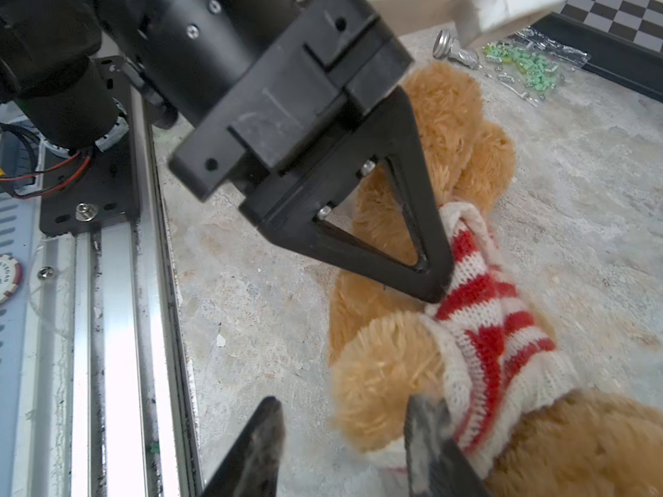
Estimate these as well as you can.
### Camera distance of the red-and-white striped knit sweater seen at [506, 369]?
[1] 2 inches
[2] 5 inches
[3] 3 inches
2

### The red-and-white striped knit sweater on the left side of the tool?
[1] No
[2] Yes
1

